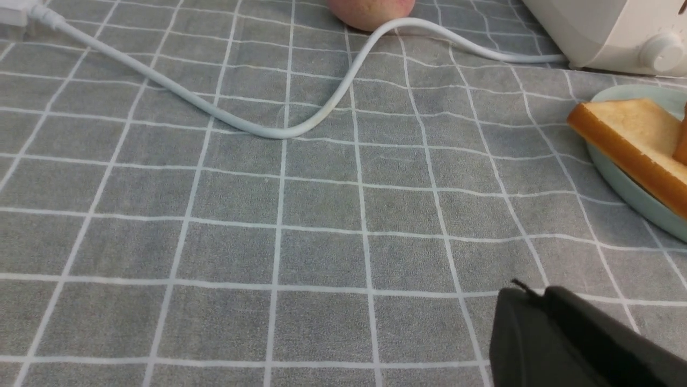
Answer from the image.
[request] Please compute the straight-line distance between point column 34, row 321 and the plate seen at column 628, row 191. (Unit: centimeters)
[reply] It comes to 34.2 cm.
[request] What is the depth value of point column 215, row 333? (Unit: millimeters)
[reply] Estimated at 204 mm.
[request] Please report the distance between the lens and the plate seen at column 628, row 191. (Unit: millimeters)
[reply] Its depth is about 325 mm.
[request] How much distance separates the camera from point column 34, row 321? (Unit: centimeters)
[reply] 18.9 cm.
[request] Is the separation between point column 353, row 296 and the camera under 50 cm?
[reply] yes
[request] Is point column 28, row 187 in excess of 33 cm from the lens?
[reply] no
